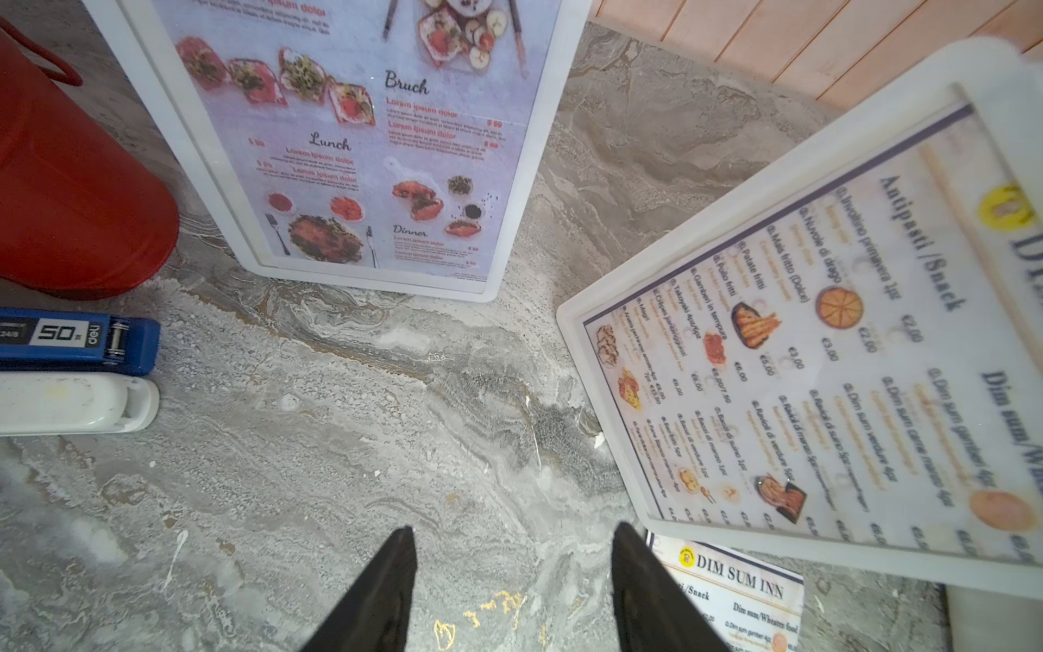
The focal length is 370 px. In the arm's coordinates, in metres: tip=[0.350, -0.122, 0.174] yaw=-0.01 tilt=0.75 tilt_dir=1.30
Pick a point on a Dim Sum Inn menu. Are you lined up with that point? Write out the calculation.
Dim Sum Inn menu: pixel (820, 370)
Where the gripper would land, going straight down: (458, 474)
Offset right in the picture ~ 0.140 m
Offset up in the picture ~ 0.049 m
Picture right, in the arm's axes = (cos(yaw), sin(yaw)) = (cos(-0.01), sin(-0.01)) = (1.000, -0.010)
Picture up, in the arm's axes = (-sin(yaw), cos(yaw)) = (0.010, 1.000)
Move = offset right * picture right + offset up * picture up = 0.140 * (1.000, -0.010) + 0.049 * (0.010, 1.000) = (0.140, 0.048) m
New position = tip + move = (0.350, -0.122) + (0.140, 0.048) = (0.490, -0.074) m
Length of the move = sqrt(0.140**2 + 0.048**2) = 0.148 m
Lined up (within 0.02 m)? 0.148 >= 0.02, so no
